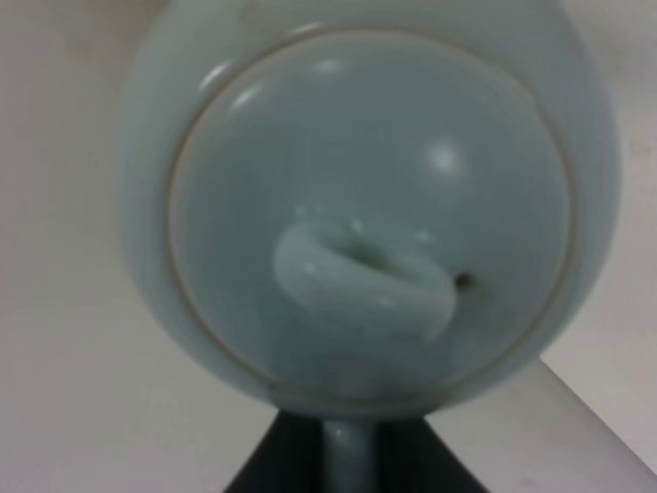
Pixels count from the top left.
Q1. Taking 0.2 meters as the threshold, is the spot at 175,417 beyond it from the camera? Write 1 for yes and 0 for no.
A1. 1

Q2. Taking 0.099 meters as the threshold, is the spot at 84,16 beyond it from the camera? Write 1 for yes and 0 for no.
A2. 1

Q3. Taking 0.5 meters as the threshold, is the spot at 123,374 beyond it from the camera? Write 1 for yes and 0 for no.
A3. 0

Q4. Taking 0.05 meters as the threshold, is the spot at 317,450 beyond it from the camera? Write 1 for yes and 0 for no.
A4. 1

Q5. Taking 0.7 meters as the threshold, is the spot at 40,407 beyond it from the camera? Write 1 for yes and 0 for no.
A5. 0

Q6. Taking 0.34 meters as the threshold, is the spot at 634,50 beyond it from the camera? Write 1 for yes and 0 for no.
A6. 0

